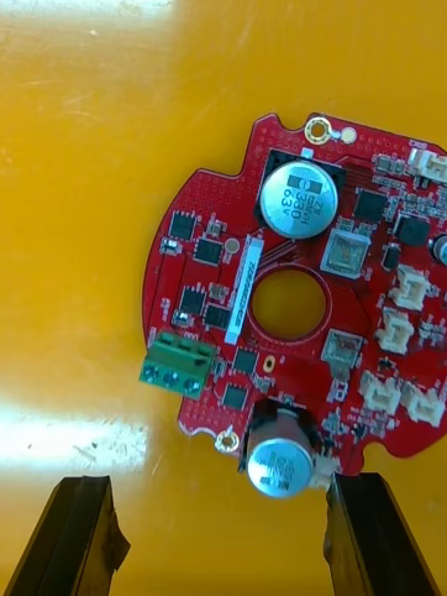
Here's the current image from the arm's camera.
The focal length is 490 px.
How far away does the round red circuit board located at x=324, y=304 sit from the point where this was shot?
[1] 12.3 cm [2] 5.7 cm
1
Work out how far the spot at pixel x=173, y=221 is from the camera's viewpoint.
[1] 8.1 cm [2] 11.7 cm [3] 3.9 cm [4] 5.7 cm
2
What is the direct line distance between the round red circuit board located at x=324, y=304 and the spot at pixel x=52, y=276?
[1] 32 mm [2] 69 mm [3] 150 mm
2
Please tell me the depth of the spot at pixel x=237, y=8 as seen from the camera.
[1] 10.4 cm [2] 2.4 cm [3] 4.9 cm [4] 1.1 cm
1
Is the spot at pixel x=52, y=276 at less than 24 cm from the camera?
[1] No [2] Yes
2
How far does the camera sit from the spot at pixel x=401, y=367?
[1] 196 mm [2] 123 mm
2
